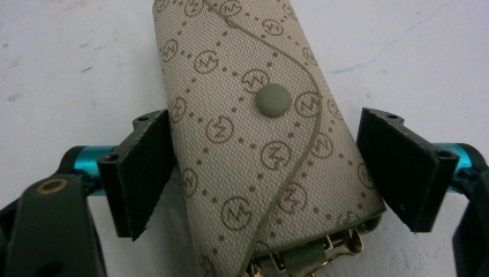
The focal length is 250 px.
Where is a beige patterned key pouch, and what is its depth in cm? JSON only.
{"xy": [280, 192], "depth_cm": 6.7}
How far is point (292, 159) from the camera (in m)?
0.069
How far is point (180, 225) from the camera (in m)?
0.091
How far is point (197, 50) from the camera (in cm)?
8.4
